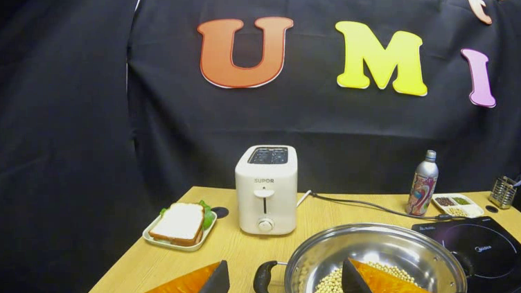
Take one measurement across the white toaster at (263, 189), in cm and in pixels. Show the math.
True size ≈ 11.2 cm
Endpoints: (236, 189), (296, 189)
Size in the image = 296 − 236 = 60 px
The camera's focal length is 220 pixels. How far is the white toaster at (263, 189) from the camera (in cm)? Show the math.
Depth = focal length × true size / size in the image = 220 × 11.2 / 60 = 41.1 cm
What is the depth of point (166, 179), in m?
0.679
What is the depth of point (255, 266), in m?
0.354
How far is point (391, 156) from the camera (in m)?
0.722
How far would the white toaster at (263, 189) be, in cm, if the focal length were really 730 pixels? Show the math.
Depth = focal length × true size / size in the image = 730 × 11.2 / 60 = 136.3 cm
